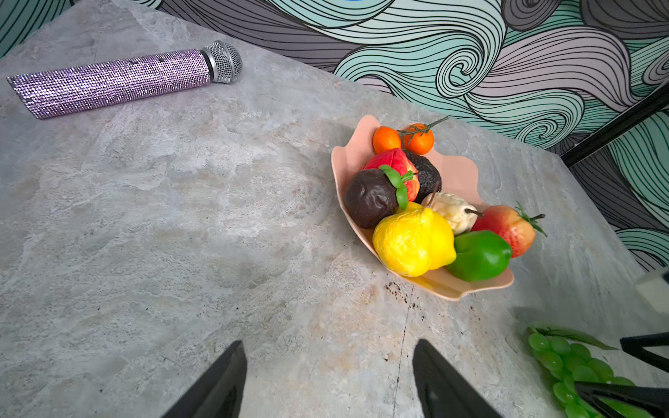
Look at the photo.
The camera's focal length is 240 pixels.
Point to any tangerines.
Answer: (385, 140)
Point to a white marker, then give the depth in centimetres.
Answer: Not found.
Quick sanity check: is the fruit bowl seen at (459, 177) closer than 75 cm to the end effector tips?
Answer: Yep.
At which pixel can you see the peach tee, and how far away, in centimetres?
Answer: Not in frame.
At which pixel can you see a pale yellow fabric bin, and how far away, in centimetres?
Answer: Not in view.
